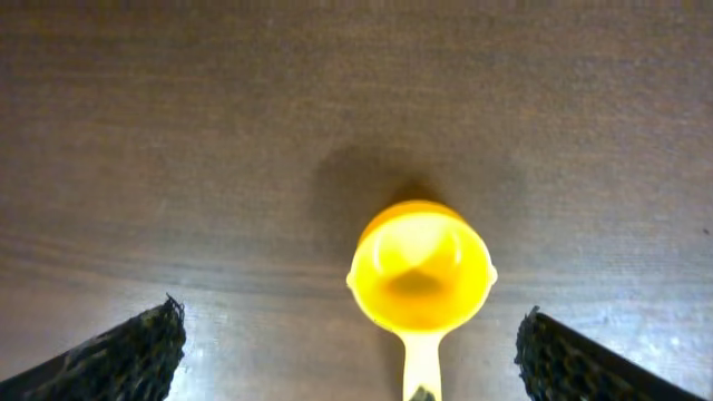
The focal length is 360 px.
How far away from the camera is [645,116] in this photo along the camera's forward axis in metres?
0.178

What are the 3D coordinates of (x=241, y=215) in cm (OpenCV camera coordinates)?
(-6.5, 0.8, 20.1)

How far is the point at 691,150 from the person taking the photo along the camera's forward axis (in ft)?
0.588

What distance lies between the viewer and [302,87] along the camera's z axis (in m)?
0.186

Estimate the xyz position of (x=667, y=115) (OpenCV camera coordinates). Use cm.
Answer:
(15.3, -4.3, 17.7)

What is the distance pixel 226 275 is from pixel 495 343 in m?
0.159

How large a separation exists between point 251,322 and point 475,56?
0.191 metres

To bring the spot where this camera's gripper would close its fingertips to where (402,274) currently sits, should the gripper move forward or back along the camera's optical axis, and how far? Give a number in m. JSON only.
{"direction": "forward", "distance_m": 0.101}

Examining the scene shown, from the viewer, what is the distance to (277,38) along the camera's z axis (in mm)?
183

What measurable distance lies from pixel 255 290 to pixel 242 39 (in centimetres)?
13.6

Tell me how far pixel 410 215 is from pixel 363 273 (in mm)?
40

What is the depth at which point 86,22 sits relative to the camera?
18.8 centimetres

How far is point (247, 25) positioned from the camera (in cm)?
18.2

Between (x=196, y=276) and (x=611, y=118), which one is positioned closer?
(x=611, y=118)

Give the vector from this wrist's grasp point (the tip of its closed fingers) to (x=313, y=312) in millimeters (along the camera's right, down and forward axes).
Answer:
(-24, 31, 114)

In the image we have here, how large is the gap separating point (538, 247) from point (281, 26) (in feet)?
0.581

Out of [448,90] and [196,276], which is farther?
[196,276]

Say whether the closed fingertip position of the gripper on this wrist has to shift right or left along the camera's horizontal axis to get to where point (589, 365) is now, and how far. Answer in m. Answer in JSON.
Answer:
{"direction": "right", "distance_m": 0.047}

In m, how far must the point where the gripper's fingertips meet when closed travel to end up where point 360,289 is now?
0.080

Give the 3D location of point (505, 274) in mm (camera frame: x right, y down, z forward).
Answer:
(81, 40, 197)

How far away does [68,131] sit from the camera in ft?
0.653

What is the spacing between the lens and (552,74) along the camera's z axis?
0.177 metres

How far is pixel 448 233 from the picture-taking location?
0.179 m

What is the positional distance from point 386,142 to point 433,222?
0.048 m
